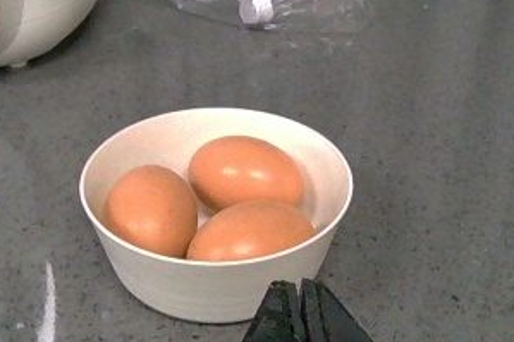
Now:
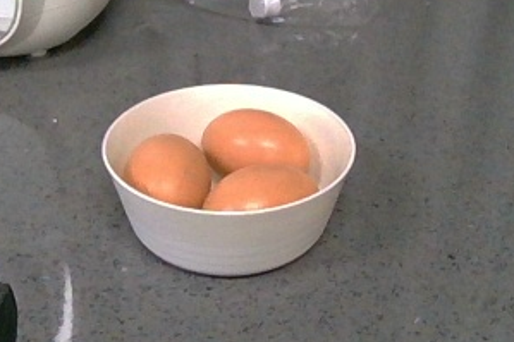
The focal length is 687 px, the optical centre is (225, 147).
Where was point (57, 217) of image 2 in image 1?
[34, 253]
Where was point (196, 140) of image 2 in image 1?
[182, 171]
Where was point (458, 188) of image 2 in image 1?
[460, 217]
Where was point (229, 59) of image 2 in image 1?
[219, 70]
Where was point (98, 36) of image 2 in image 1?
[82, 45]
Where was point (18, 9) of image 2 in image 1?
out of view
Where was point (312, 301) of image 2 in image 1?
out of view
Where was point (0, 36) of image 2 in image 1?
out of view
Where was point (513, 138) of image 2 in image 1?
out of view
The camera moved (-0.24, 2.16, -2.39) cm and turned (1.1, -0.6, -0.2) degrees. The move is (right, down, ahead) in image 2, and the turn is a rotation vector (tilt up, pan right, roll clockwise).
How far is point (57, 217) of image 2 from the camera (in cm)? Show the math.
Match in image 1: (34, 253)
Lens distortion: small
Corrected for the turn = (34, 253) rotated by (-1.1, 0.6, 0.2) degrees = (41, 266)
Shift in y = 266 - 217 = 49 px
Pixels from centre = 266 - 147 = 119 px
Depth = (focal length * move down - pixels from centre * move ahead) / shift = (687 * 2.16 - 119 * (-2.39)) / 49 = (1483.92 - (-284.41)) / 49 = 1768.33 / 49 = 36.1 cm
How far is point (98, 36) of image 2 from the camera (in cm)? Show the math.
Match in image 1: (82, 45)
Lens distortion: small
Corrected for the turn = (82, 45) rotated by (-1.1, 0.6, 0.2) degrees = (90, 58)
Shift in y = 58 - 36 = 22 px
Pixels from centre = 58 - 147 = -89 px
Depth = (focal length * move down - pixels from centre * move ahead) / shift = (687 * 2.16 - (-89) * (-2.39)) / 22 = (1483.92 - 212.71) / 22 = 1271.21 / 22 = 57.8 cm
